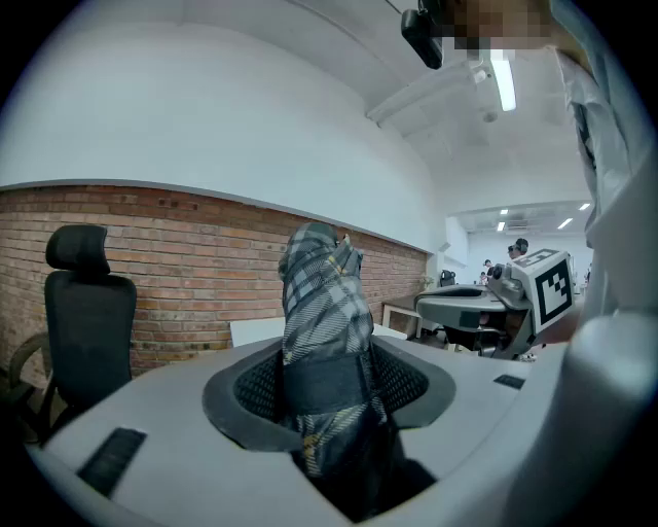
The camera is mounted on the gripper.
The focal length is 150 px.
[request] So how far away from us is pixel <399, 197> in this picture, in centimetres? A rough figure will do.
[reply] 169 centimetres
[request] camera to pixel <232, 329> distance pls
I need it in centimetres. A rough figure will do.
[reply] 72 centimetres
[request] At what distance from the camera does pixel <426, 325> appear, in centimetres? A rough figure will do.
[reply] 234 centimetres
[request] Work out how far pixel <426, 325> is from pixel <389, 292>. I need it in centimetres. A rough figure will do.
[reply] 130 centimetres
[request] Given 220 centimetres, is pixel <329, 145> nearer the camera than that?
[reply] Yes
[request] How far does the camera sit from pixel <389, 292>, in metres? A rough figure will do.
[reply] 1.82 metres
